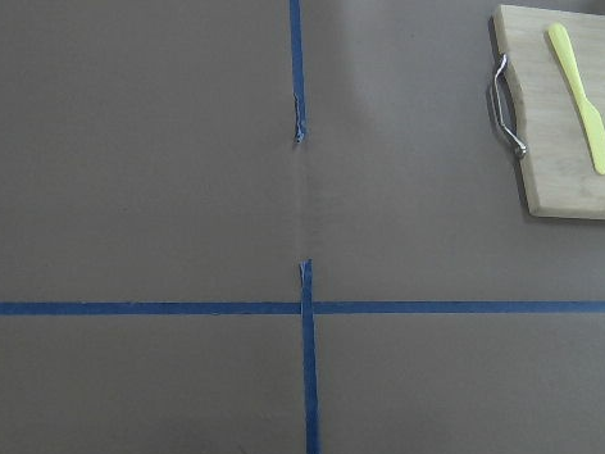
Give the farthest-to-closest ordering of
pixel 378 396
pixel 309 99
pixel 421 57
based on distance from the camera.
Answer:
pixel 421 57 > pixel 309 99 > pixel 378 396

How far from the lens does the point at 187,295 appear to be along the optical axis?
0.46m

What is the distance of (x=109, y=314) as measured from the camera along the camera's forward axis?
0.45m

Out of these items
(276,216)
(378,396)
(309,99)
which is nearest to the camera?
(378,396)

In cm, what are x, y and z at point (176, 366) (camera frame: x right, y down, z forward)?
(-9.3, 10.2, 44.2)

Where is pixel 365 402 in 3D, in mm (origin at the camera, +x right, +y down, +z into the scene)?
(49, 134, 452)

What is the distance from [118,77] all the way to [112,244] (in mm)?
157

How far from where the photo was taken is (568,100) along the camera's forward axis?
1.910 feet

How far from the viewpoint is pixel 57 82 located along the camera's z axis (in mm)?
521

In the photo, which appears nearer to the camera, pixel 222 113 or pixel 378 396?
pixel 378 396

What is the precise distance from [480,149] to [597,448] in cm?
27.9

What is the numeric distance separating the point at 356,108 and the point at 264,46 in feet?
0.35

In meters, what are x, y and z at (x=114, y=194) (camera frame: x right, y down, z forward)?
(-0.151, -0.026, 0.489)

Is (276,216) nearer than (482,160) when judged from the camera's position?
Yes

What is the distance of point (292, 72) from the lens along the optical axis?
564 millimetres

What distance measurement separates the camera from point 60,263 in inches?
18.11

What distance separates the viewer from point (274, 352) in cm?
45.7

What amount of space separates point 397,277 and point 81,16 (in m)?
0.37

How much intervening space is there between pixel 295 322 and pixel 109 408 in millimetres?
147

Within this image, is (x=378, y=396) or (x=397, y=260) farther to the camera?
(x=397, y=260)

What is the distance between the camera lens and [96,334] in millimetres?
443

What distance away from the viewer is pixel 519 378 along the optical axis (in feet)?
1.57

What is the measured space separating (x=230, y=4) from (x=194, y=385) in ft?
1.18
